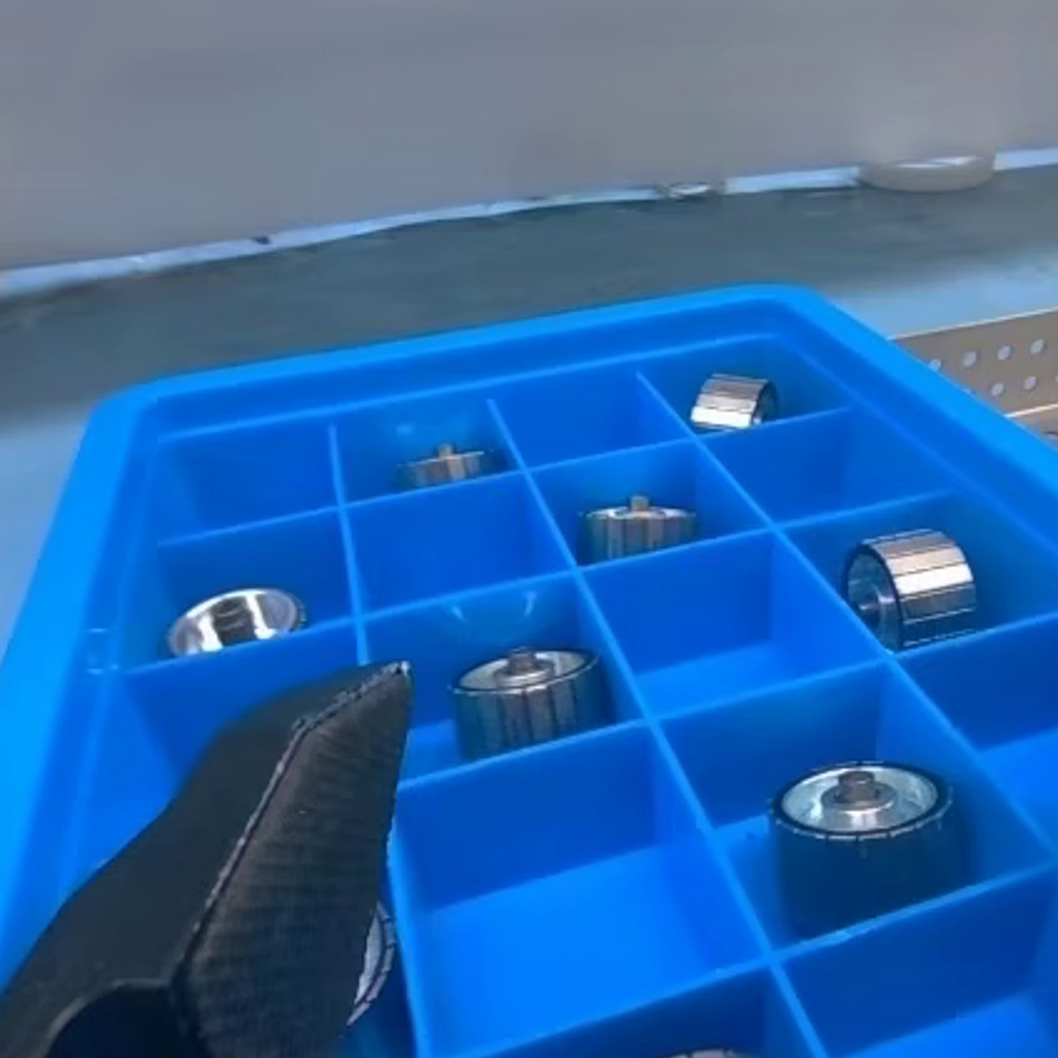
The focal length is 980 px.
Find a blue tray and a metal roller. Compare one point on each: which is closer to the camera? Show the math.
Blue tray: pixel (976, 1041), depth ≈ 16.9 cm
Metal roller: pixel (532, 697), depth ≈ 21.2 cm
Depths: 16.9 < 21.2
Closer: blue tray
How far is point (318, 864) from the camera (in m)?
0.078
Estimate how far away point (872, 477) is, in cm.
29.1
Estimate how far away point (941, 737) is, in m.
0.191
